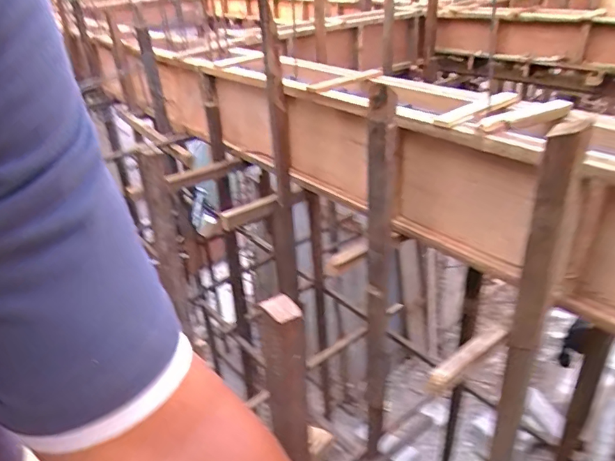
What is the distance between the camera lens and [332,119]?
1.744 metres

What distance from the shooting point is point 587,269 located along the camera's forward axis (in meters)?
1.151

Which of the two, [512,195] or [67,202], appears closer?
[67,202]

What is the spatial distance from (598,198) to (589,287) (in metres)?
0.277

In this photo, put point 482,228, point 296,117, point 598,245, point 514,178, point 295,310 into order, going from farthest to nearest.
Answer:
point 296,117 → point 482,228 → point 514,178 → point 598,245 → point 295,310

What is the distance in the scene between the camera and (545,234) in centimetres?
97.3

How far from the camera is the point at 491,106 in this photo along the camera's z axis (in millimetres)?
1353

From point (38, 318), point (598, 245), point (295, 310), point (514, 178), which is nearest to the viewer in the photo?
point (38, 318)

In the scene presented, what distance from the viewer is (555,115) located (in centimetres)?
116.4

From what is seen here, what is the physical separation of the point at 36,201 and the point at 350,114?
5.054 ft

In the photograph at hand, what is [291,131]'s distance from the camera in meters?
1.919

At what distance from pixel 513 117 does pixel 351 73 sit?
835 mm

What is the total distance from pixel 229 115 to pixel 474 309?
4.845 feet

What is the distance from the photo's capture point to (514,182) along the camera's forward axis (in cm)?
120.5

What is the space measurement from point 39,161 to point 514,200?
1.256 m

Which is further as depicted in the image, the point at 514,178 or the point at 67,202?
the point at 514,178

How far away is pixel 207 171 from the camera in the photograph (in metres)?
2.363

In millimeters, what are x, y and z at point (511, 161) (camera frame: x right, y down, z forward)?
(508, -173, 1160)

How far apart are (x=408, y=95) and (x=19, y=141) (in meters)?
1.632

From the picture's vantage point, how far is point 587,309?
1.140 metres

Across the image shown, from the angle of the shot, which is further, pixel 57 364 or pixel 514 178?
pixel 514 178

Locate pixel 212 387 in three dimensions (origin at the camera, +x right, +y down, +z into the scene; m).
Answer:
(-0.051, 0.084, 0.249)

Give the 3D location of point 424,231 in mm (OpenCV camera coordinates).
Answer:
(379, 3, 1507)
